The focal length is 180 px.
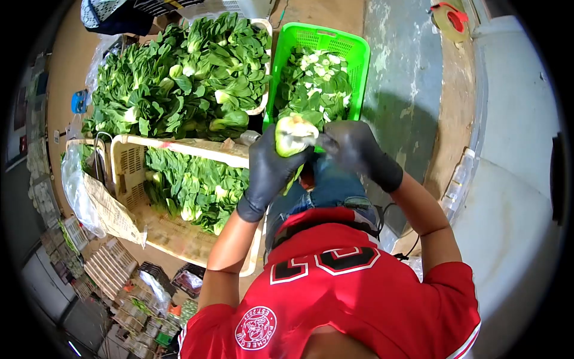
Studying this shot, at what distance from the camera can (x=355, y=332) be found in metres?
0.13

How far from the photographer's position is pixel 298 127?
0.781ft

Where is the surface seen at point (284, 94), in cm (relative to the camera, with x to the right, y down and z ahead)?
(-0.3, -47.4, 94.5)

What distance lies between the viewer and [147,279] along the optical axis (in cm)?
171.1

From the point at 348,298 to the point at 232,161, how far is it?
41.0 cm

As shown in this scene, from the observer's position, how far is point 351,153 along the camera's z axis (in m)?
0.26

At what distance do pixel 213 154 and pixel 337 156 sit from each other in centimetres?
33.6

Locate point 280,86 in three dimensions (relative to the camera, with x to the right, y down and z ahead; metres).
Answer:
(-0.022, -0.509, 0.917)

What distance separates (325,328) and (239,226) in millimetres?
204

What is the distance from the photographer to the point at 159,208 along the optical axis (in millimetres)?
792

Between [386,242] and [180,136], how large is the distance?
0.89 meters

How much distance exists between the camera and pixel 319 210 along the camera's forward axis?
1.265ft

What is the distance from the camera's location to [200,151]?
473 mm

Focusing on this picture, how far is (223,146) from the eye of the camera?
49.5 cm

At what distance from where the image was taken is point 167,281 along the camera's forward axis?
6.232 feet

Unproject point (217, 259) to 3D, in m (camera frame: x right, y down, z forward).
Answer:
(-0.128, 0.150, 0.307)
